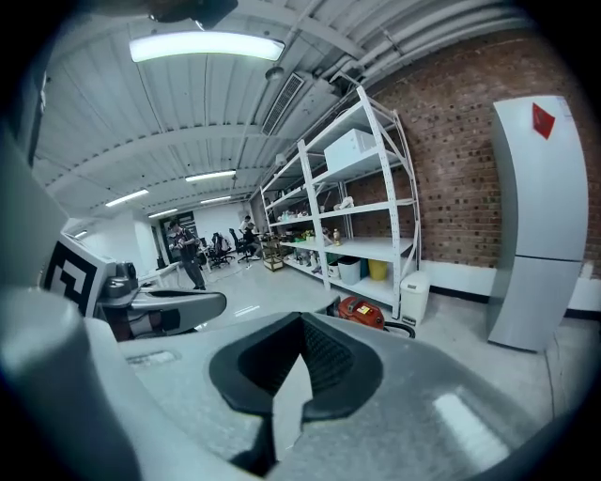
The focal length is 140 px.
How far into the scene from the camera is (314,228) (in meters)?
2.81

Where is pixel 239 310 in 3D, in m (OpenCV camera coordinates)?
(-0.837, 0.886, 1.671)

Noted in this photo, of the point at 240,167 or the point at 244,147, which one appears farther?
the point at 240,167

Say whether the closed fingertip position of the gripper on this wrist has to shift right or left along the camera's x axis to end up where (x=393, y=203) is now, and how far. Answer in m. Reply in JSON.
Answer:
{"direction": "right", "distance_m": 0.639}

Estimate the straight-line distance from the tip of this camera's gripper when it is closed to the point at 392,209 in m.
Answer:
1.06

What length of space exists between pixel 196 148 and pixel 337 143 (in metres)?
2.74

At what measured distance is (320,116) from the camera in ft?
5.73

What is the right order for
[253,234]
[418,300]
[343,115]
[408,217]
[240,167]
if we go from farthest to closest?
1. [253,234]
2. [240,167]
3. [408,217]
4. [343,115]
5. [418,300]

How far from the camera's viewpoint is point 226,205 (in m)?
5.20

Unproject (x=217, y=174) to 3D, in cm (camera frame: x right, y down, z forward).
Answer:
(-191.8, -153.8, 268.6)

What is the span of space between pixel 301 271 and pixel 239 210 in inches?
160.88

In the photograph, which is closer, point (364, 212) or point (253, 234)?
point (364, 212)

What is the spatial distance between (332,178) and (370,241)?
0.86 m

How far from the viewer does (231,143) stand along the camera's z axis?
233.4 centimetres

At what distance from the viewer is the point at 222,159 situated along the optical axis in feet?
9.15

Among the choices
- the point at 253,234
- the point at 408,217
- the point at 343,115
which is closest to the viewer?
the point at 343,115

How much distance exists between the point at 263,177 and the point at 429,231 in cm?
472.9

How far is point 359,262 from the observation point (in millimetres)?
1466

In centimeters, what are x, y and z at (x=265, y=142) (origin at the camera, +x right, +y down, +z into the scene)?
(-83.1, -219.5, 264.1)

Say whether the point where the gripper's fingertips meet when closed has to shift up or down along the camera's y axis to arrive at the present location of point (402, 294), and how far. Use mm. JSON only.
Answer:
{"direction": "down", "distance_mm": 355}

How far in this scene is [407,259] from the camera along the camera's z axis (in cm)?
145.6

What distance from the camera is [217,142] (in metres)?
2.15

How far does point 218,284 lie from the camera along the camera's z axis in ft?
8.89

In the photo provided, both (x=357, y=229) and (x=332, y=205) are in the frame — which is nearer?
(x=357, y=229)

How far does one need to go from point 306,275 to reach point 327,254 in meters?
0.57

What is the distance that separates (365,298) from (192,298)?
1688 mm

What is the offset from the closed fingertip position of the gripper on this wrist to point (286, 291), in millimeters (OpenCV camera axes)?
(-239, 662, 1909)
